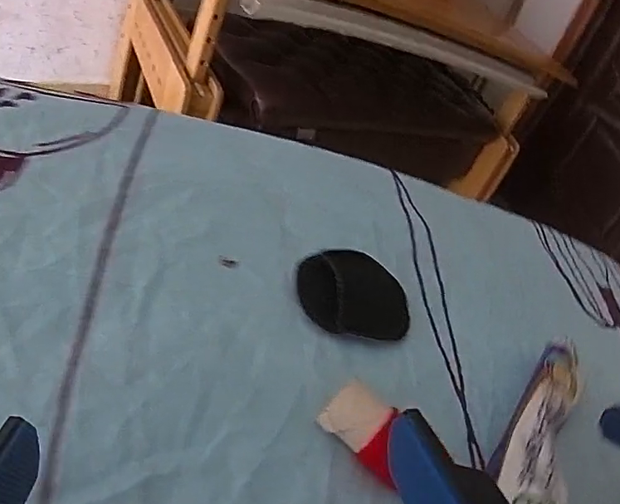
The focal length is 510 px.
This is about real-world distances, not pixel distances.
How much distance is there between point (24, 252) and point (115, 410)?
0.076 metres

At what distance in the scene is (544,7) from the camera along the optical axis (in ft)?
5.843

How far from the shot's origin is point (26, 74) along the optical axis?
1301mm

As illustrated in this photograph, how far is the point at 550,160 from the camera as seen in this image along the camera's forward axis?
1.913m

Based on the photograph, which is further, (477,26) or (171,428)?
(477,26)

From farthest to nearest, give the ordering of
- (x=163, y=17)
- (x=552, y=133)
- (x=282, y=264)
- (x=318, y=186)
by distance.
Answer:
(x=552, y=133) > (x=163, y=17) > (x=318, y=186) > (x=282, y=264)

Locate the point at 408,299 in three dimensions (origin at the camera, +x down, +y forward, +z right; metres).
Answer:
(0.023, 0.253, 0.050)

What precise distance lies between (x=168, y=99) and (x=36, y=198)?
846 mm

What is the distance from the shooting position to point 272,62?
1061 millimetres

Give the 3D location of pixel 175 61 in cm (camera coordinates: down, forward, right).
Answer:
(-39.0, 95.4, -25.7)

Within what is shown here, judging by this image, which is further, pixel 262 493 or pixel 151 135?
pixel 151 135

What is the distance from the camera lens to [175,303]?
19.2cm

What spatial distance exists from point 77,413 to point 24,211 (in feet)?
0.314

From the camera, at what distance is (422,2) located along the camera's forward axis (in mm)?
1050

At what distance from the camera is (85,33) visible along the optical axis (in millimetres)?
1295

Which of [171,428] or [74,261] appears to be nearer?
[171,428]

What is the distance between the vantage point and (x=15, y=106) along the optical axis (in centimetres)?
22.7

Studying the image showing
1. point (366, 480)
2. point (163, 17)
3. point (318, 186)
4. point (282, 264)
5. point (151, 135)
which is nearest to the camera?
point (366, 480)

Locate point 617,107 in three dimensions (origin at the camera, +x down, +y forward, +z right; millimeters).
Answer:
(-551, 1627, 1192)

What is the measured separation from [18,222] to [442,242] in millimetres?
231

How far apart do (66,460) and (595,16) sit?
84.55 inches

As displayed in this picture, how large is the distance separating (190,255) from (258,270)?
3.1 cm

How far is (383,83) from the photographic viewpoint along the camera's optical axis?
1.234 metres
